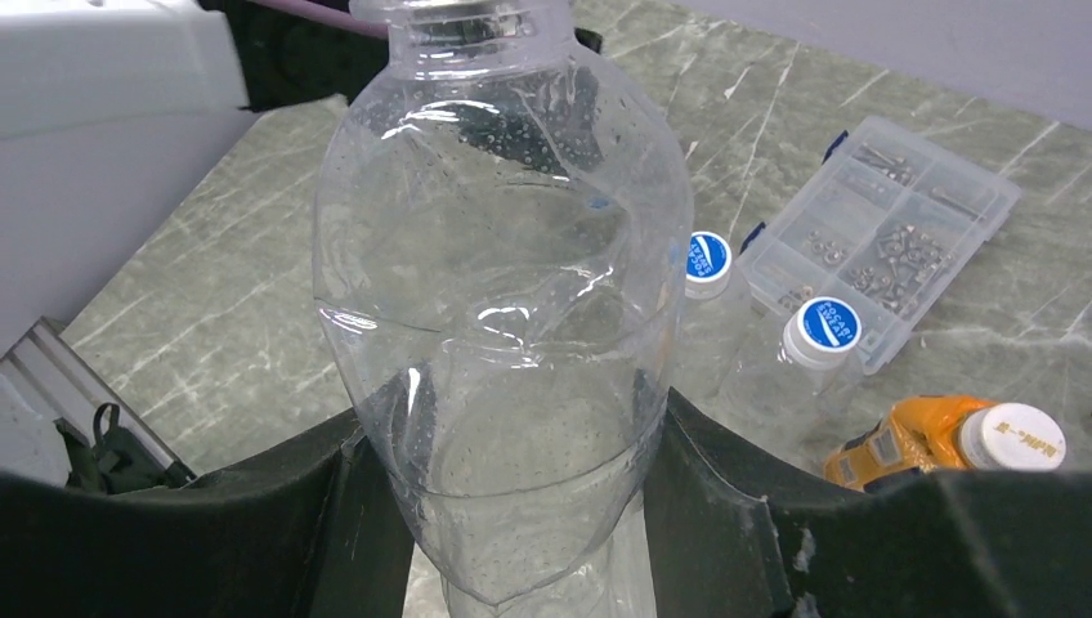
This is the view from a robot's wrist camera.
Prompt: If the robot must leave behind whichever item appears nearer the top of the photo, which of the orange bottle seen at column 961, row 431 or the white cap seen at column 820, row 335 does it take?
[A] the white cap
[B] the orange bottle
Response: [B] the orange bottle

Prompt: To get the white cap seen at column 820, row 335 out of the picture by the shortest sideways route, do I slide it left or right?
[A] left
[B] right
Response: [B] right

